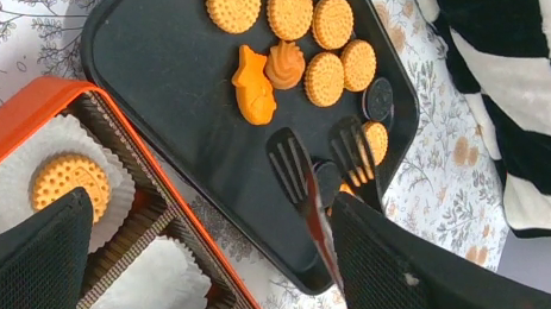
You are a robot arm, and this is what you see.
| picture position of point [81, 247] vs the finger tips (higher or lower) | lower |
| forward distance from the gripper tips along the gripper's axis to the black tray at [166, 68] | 18.8 centimetres |
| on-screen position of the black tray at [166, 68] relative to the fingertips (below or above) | above |
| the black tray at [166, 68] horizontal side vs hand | left |
